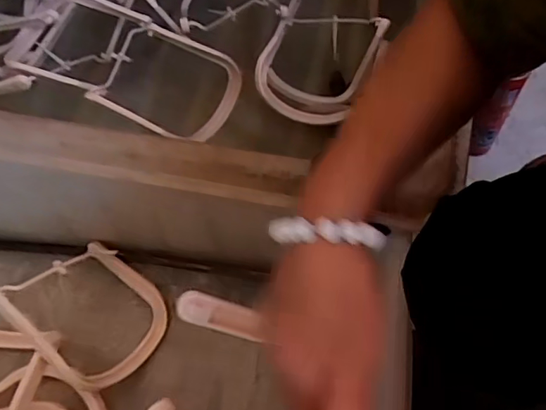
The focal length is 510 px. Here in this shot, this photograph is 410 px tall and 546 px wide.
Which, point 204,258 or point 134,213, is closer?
point 134,213

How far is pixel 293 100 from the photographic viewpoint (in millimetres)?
799

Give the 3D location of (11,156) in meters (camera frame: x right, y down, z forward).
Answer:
(-0.311, -0.060, 0.651)

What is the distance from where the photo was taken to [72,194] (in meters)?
0.712

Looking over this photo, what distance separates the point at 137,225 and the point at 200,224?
10.7 centimetres

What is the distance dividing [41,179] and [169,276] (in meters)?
0.231

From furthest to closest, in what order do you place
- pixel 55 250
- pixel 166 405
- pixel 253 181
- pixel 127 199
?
pixel 55 250 > pixel 127 199 > pixel 253 181 > pixel 166 405

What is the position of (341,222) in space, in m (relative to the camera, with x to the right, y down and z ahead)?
(0.039, 0.009, 0.285)

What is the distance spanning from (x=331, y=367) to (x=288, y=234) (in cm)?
7.6

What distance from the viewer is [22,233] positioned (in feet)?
2.806

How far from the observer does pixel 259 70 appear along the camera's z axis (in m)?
0.772

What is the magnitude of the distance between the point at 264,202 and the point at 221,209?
8.0 centimetres

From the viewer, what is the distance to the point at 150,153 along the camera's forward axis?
623 millimetres

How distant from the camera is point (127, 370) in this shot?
2.370 feet

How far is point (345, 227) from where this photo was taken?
0.283 metres

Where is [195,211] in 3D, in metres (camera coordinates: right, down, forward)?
(-0.099, 0.007, 0.687)

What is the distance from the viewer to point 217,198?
618 millimetres

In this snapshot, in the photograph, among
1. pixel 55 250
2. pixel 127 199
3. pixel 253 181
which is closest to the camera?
pixel 253 181

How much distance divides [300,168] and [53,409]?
458 mm

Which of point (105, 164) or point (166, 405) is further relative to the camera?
point (105, 164)

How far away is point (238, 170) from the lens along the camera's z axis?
1.980ft

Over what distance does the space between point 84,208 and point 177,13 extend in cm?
42.5
